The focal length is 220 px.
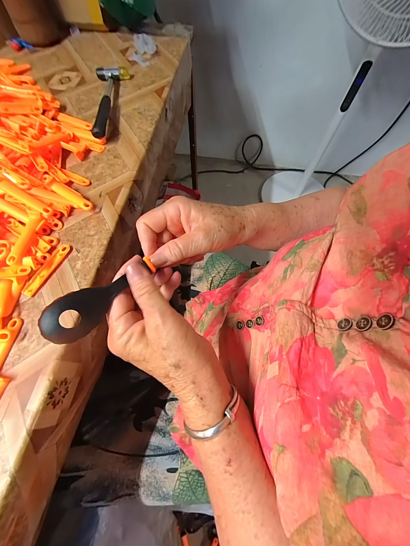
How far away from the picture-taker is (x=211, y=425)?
6.59 inches

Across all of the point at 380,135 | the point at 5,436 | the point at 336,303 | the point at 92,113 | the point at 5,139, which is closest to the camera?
the point at 336,303

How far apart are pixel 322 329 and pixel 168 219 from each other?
0.572ft

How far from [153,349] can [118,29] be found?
0.85 m

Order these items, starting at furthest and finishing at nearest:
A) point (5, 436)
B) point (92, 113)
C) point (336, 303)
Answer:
point (92, 113), point (5, 436), point (336, 303)

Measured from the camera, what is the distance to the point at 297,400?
14.9 cm

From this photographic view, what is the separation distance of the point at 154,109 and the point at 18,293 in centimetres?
40.2

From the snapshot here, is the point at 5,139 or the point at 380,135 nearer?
the point at 5,139

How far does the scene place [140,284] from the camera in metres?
0.18

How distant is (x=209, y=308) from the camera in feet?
1.35

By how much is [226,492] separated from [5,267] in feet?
1.05

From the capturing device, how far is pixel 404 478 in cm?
10.8

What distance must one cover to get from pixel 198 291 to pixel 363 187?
331mm

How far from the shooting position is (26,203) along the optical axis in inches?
11.44

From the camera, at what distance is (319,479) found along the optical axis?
5.11 inches

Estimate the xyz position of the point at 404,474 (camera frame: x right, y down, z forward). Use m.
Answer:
(0.100, 0.101, 0.108)

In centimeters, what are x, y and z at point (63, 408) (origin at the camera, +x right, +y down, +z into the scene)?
(-16.0, 15.4, 24.4)

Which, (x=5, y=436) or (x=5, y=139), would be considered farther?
(x=5, y=139)

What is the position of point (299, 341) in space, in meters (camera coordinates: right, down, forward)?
(0.072, 0.052, 0.165)

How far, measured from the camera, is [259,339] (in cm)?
23.8

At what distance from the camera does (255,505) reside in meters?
0.16

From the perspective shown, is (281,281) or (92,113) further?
(92,113)

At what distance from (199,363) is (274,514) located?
0.12m
